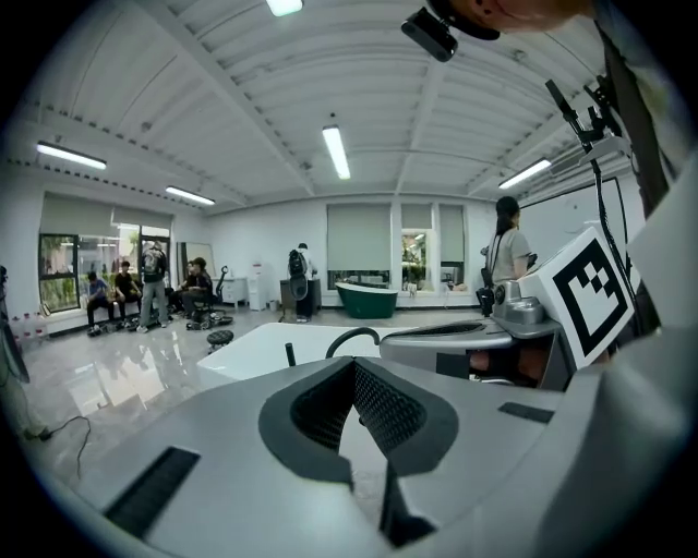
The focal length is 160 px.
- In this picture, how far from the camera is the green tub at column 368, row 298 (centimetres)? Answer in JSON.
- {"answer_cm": 312}
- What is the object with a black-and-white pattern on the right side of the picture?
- A square fiducial marker
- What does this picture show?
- A fisheye view from a gripper shows a bright white room with several people standing or sitting, a green bathtub by the far windows, and a black-and-white square marker on the right.
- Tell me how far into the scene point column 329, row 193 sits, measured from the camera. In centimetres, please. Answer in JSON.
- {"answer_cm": 354}
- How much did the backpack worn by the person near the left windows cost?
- I can't tell the backpack's price from the photo.
